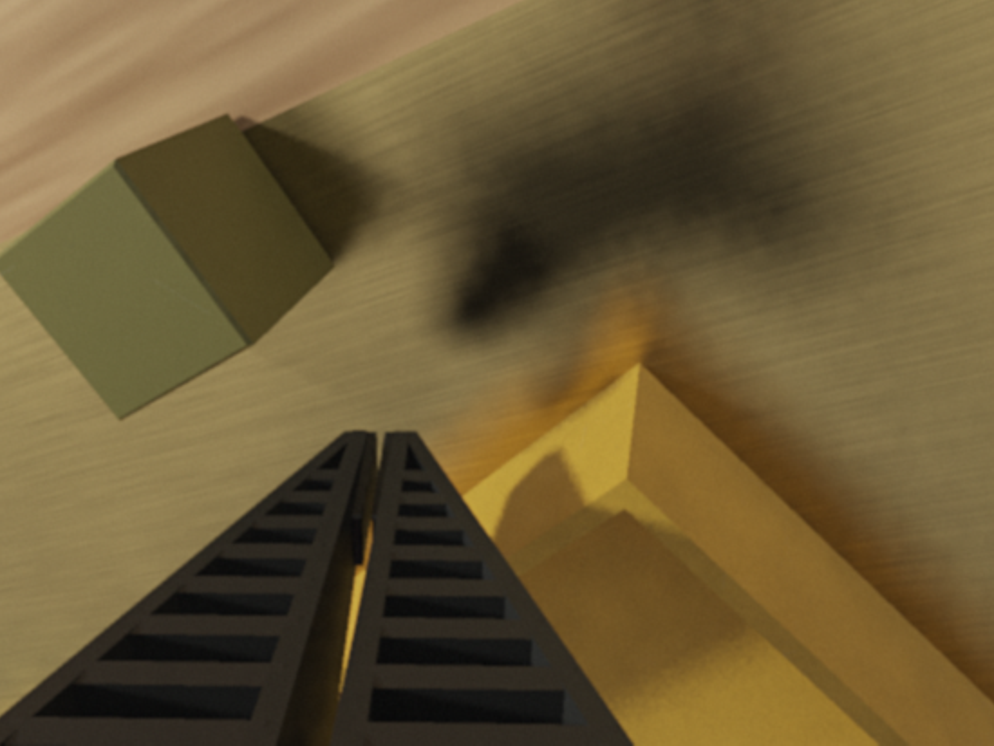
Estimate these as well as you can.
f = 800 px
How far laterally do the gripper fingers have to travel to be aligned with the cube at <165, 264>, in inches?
left by 1.1 in
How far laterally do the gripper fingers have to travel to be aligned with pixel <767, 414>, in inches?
right by 2.3 in
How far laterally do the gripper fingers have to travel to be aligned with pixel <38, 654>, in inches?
left by 3.8 in
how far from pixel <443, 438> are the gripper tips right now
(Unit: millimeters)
~25 mm
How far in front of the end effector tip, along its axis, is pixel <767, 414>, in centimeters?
~0.7 cm
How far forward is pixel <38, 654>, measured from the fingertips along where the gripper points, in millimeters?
~58 mm
